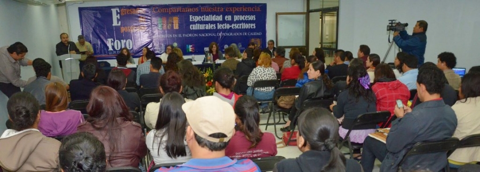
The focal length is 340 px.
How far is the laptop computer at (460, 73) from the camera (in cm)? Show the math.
Endpoints: (452, 69), (465, 69)
Actual size ~ 21.8 cm
Size in the image = 465 - 452 = 13 px
Depth = focal length * actual size / size in the image = 340 * 21.8 / 13 = 570.2 cm
